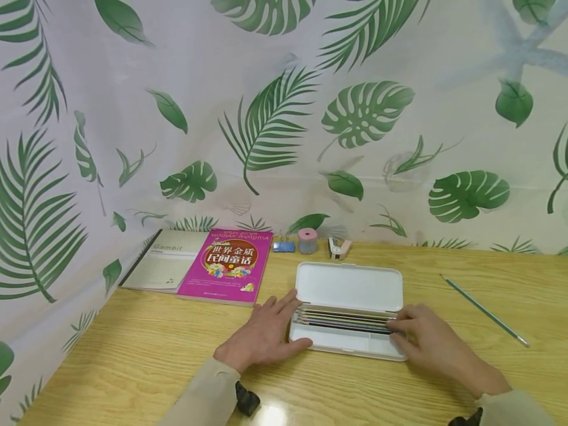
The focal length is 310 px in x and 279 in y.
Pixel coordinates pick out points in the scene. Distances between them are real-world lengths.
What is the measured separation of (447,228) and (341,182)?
27.1cm

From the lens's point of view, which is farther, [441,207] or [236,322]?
[441,207]

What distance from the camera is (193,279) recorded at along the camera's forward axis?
65.7cm

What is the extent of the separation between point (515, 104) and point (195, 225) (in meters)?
0.70

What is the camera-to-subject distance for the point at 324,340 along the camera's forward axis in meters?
0.53

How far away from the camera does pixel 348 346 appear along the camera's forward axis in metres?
0.53

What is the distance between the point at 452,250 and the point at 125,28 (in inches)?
31.18

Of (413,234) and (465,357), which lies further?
(413,234)

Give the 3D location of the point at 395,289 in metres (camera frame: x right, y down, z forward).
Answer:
(0.211, 0.162, 0.593)

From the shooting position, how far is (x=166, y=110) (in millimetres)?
527

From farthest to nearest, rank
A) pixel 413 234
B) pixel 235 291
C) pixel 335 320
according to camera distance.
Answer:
pixel 413 234 → pixel 235 291 → pixel 335 320

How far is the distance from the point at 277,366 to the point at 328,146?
434 mm

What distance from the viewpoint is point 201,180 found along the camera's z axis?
0.68m

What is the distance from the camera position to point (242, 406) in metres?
0.43

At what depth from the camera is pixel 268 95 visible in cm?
52.9

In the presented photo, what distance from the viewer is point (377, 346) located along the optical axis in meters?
0.53

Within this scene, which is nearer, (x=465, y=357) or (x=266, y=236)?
(x=465, y=357)

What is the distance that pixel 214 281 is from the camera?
25.55 inches

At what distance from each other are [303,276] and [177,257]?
0.31m

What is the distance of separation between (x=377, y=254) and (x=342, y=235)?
0.09 m

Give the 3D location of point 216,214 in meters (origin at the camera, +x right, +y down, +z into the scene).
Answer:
(-0.169, 0.005, 0.761)

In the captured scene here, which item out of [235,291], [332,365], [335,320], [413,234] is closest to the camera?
[332,365]

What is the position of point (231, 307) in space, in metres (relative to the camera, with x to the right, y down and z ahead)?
(-0.106, 0.209, 0.610)
